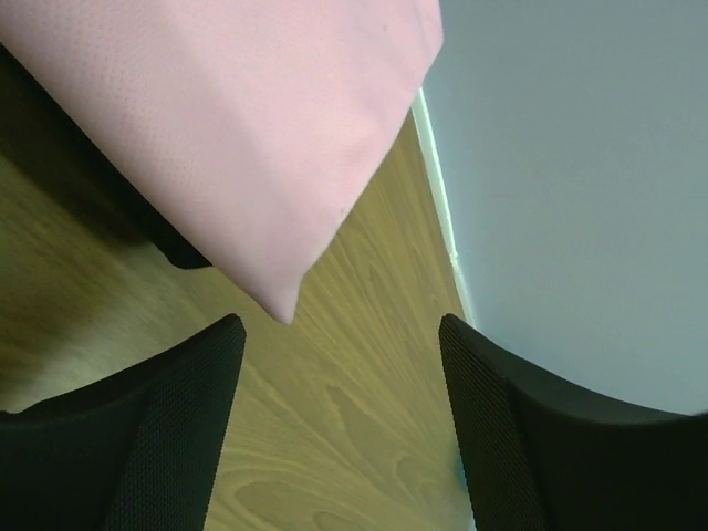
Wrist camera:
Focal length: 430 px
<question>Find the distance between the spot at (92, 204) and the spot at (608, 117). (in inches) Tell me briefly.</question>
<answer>As the crow flies, the spot at (92, 204) to the spot at (608, 117) is 15.1 inches.</answer>
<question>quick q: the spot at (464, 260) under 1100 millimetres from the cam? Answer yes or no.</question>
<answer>yes</answer>
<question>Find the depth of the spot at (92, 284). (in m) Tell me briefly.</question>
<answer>Relative to the camera, the spot at (92, 284) sits at a depth of 0.141 metres.</answer>
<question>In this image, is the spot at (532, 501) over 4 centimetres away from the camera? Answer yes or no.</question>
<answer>yes</answer>
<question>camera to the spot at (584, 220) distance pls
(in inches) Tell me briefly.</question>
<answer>The depth of the spot at (584, 220) is 17.6 inches.</answer>
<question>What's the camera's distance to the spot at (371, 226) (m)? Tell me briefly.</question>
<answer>The depth of the spot at (371, 226) is 0.324 metres.</answer>
